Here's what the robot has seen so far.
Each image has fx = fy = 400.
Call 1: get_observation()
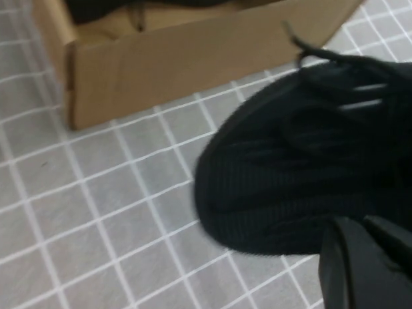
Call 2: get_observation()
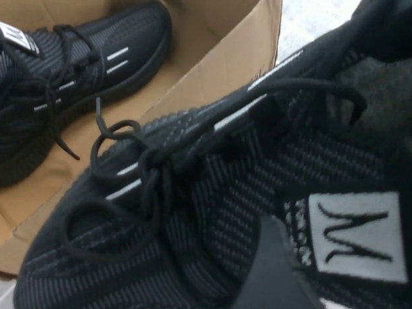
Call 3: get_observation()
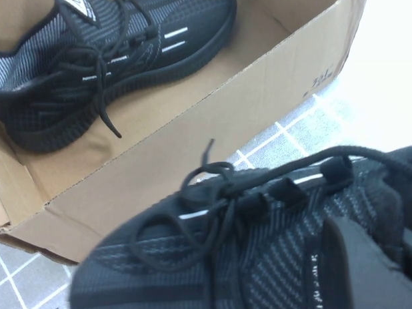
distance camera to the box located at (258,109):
0.353 metres
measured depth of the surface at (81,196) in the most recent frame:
0.274 metres
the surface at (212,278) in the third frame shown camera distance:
0.151 metres
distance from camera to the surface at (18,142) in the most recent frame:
0.401 metres
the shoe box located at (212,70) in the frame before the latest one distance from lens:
0.338 metres
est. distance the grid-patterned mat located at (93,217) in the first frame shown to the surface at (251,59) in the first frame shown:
0.224 metres
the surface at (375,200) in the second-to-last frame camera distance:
0.126 metres
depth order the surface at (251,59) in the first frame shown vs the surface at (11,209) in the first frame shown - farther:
The surface at (251,59) in the first frame shown
